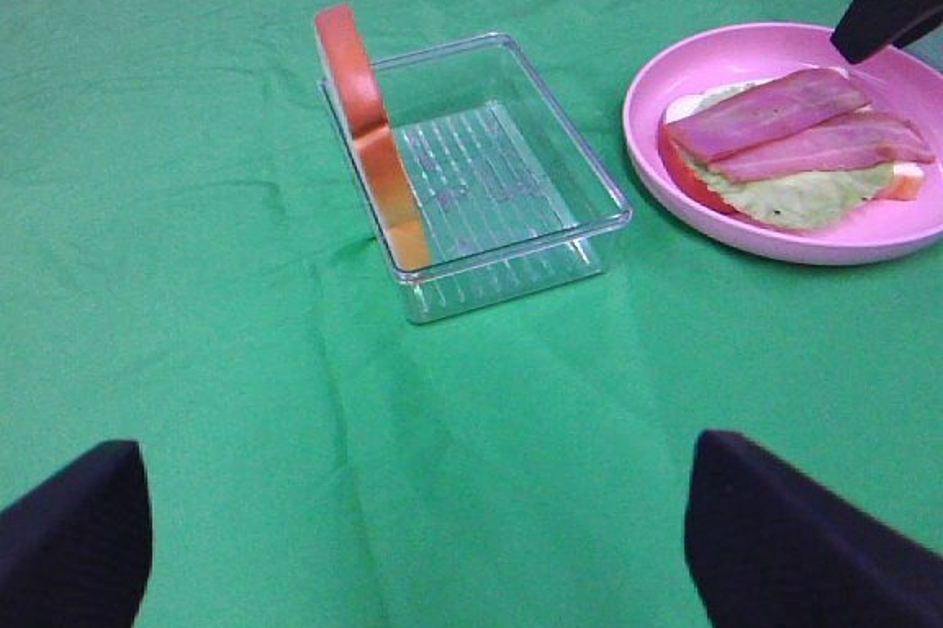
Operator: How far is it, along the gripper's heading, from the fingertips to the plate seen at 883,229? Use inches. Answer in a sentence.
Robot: The along-axis distance from the fingertips to the plate seen at 883,229 works out to 13.4 in.
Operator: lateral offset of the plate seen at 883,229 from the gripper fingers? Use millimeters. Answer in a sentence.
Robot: The lateral move that lines the hand up with the plate seen at 883,229 is 272 mm right.
